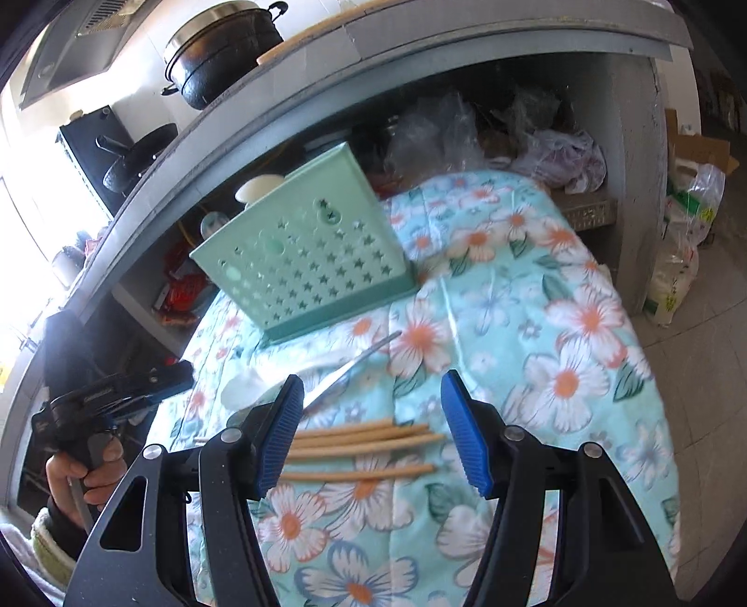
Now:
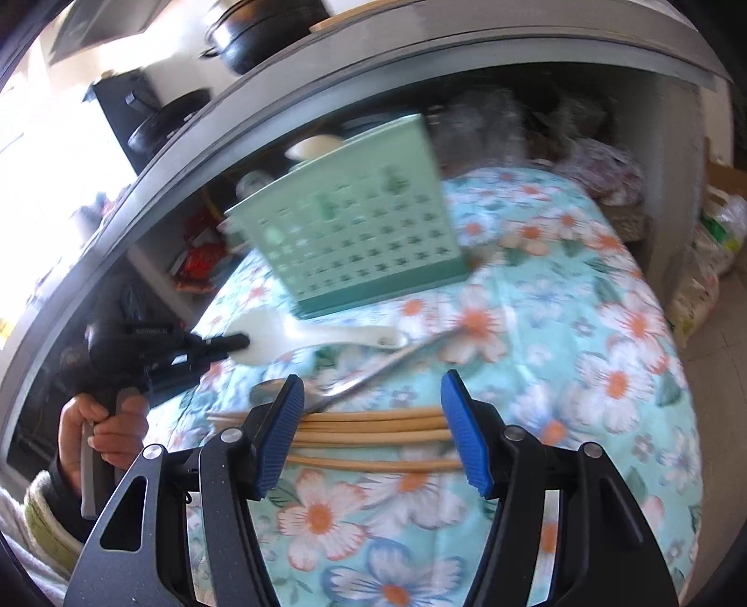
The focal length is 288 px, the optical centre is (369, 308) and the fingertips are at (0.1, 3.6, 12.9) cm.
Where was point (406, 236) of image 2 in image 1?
[351, 260]
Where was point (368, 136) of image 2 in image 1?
[303, 171]
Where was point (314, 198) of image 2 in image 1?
[264, 235]
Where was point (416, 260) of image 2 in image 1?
[363, 281]
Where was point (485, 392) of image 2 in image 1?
[430, 403]
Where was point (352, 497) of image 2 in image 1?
[315, 505]
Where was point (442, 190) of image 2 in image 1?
[392, 207]
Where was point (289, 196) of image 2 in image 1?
[242, 236]
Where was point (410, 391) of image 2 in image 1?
[361, 406]
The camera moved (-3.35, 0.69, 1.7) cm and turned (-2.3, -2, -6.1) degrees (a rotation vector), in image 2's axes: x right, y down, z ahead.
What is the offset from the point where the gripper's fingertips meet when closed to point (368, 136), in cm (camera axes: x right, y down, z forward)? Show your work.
In image 1: (303, 171)
Lens distortion: too large to triangulate
Depth by eye ≈ 17.5 cm
Right of the camera ≈ -0.1 cm
Down from the camera ≈ -12.0 cm
From the fingertips = (right, down, depth) - fingertips = (-0.1, -12.0, 17.5) - (0.1, 3.6, 12.9) = (-0.2, -15.6, 4.6) cm
Would the fingertips close on that exact spot? no
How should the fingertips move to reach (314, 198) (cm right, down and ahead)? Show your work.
In image 1: (264, 235)
Lens distortion: too large to triangulate
Depth by eye ≈ 21.5 cm
Right of the camera ≈ -4.4 cm
Down from the camera ≈ -8.8 cm
From the fingertips = (right, down, depth) - fingertips = (-4.4, -8.8, 21.5) - (0.1, 3.6, 12.9) = (-4.5, -12.4, 8.6) cm
Would the fingertips close on that exact spot? no
